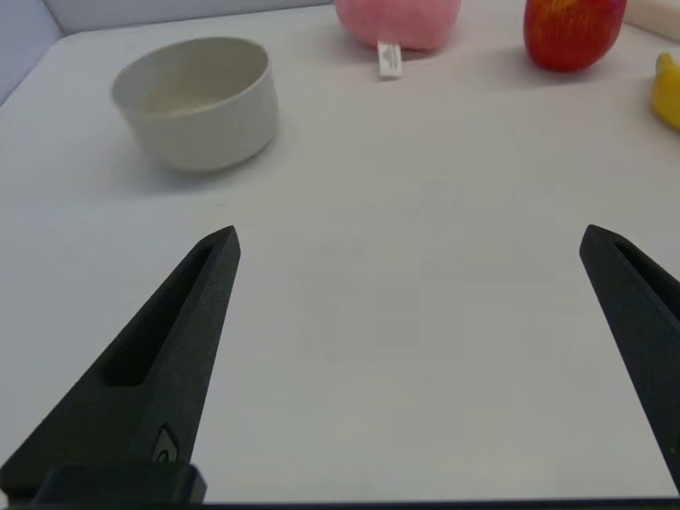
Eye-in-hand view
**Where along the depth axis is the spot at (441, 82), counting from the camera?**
Approximately 0.386 m.

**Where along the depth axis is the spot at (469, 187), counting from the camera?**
Approximately 0.296 m.

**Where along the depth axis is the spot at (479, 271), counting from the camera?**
Approximately 0.250 m.

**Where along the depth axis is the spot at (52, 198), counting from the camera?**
Approximately 0.344 m.

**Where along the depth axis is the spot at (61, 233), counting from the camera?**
Approximately 0.318 m.

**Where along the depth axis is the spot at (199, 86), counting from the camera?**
Approximately 0.380 m.

